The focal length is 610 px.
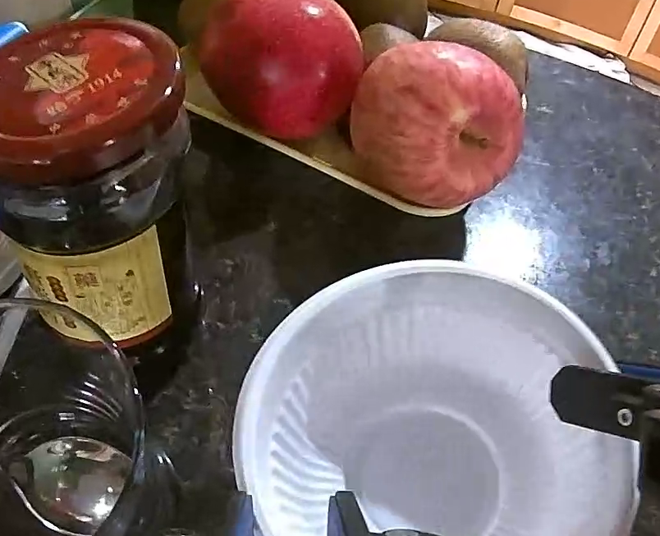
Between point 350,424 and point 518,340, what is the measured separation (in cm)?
6.7

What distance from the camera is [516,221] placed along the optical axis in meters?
0.329

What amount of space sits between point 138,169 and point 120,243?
0.026 m

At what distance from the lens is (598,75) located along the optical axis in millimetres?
442

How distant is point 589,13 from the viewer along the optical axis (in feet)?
7.461

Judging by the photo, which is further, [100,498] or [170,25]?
[170,25]

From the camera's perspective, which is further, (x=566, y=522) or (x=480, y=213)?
(x=480, y=213)

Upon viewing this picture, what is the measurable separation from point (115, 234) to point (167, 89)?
0.045m

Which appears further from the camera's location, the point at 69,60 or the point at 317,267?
the point at 317,267

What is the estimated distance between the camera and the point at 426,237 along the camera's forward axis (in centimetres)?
31.2

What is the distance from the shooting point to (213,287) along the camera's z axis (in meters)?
0.278

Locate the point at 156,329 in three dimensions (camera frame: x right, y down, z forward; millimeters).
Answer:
(-64, 22, 219)

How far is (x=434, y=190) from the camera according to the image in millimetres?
279

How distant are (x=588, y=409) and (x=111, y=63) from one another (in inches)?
6.85

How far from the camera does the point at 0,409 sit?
19.7 cm

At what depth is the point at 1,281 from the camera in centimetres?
23.0

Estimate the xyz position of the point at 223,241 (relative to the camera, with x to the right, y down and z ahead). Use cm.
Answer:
(-5.1, -1.3, 29.4)

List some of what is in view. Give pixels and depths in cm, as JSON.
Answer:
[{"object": "red lid", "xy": [76, 174], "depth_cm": 14.6}, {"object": "spoon", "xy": [79, 483], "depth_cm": 18.2}, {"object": "white ribbed disposable bowl", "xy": [442, 441], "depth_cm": 21.3}]
